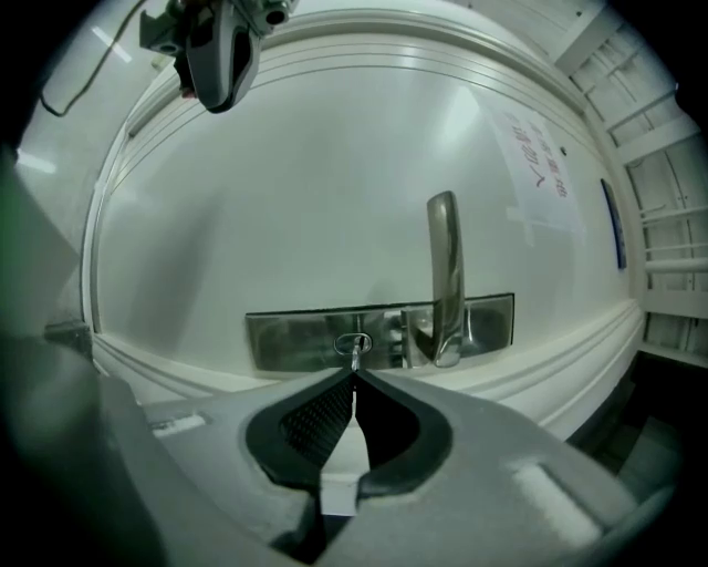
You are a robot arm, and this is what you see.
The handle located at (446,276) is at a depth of 11 centimeters.
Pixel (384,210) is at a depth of 17 centimeters.
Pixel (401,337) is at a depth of 16 centimeters.
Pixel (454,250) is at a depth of 10 centimeters.
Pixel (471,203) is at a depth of 17 centimeters.
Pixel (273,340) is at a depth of 17 centimeters.
